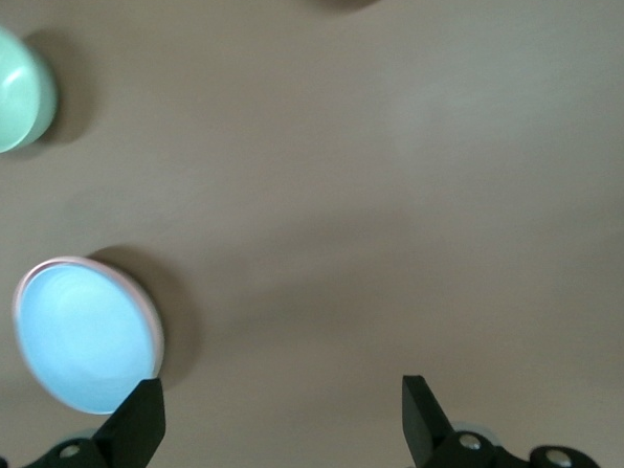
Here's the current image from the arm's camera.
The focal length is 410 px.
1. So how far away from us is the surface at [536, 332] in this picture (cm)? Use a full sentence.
The distance between the lens and the surface at [536, 332] is 44.0 cm.
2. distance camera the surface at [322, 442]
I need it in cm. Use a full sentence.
The surface at [322, 442] has a depth from the camera of 50.1 cm.
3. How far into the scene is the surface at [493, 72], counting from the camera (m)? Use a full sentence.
Measured from the camera, the surface at [493, 72] is 0.409 m away.
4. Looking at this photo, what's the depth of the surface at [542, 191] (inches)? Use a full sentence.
The surface at [542, 191] appears at a camera distance of 16.4 in.
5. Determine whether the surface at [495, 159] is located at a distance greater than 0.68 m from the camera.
no
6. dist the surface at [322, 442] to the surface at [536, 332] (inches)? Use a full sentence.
The Euclidean distance from the surface at [322, 442] to the surface at [536, 332] measures 11.2 in.
